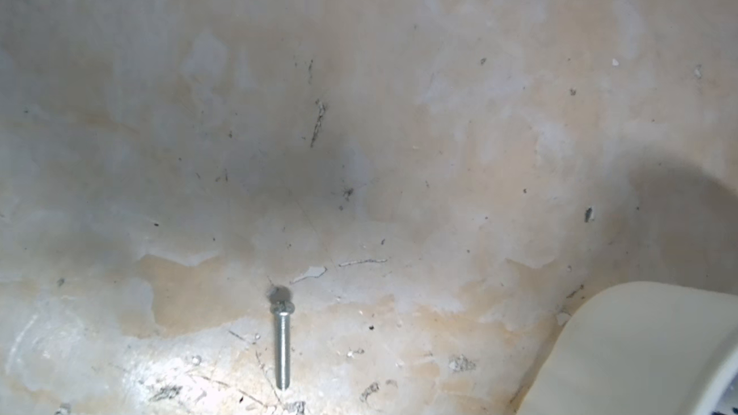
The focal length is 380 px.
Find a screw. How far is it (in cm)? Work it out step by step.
Position in the image: (281, 308)
Edges: (283, 300), (283, 389)
Apparent span = 389 - 300 = 89 px
Actual span ≈ 3.5 cm
Depth = focal length × actual span / apparent span = 380 × 3.5 / 89 = 14.9 cm
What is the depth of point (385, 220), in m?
0.155
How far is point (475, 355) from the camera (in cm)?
17.0
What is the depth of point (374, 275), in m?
0.156
